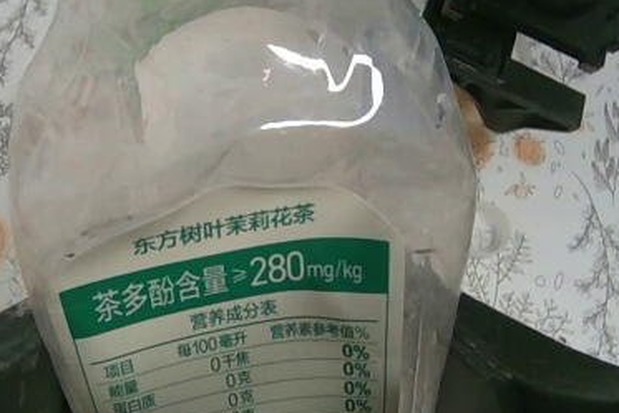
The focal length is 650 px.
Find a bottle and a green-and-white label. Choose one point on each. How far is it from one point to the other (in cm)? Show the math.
Bottle: at (244, 170), depth ≈ 7.1 cm
Green-and-white label: at (233, 327), depth ≈ 7.9 cm
Difference across the image ≈ 1.9 cm
Depth difference = 7.9 - 7.1 = 0.8 cm
Distance = √(difference across the image² + depth difference²) = √(1.9² + 0.8²) = 2.1 cm
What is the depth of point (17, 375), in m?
0.08
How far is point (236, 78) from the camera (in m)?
0.07
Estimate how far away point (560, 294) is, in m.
0.38
